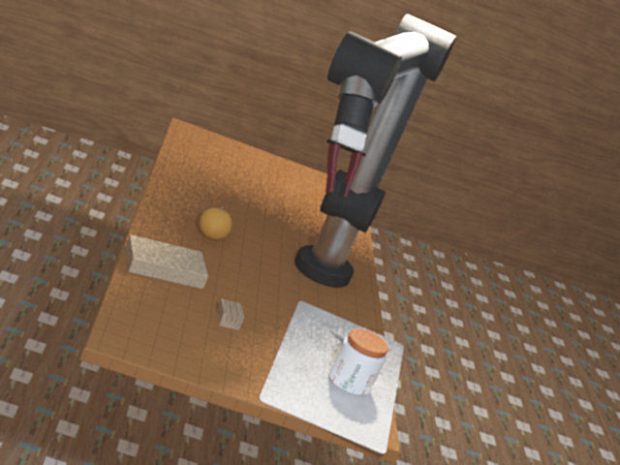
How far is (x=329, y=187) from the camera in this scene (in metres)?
2.144

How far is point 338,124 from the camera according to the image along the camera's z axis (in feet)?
7.111

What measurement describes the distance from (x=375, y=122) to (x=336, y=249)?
31.0 centimetres

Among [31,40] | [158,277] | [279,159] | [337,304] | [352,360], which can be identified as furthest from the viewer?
[31,40]

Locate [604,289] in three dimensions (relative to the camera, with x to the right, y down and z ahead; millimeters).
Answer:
(1450, 279, 5368)

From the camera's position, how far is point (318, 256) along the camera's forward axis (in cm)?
252.5

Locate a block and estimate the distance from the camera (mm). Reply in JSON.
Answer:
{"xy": [230, 314], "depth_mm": 2154}

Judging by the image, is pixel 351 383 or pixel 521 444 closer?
pixel 351 383

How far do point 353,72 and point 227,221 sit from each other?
516 millimetres

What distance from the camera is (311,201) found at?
9.739 feet

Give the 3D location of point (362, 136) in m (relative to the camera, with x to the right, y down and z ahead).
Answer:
(0.106, -0.193, 2.181)

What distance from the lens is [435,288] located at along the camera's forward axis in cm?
463.5

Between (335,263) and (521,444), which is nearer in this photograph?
(335,263)

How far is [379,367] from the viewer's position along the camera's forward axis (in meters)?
2.100

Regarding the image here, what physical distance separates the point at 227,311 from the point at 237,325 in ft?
0.125

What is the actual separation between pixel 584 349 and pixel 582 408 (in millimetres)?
570

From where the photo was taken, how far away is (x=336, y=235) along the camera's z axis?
249.4 centimetres

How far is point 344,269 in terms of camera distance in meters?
2.549
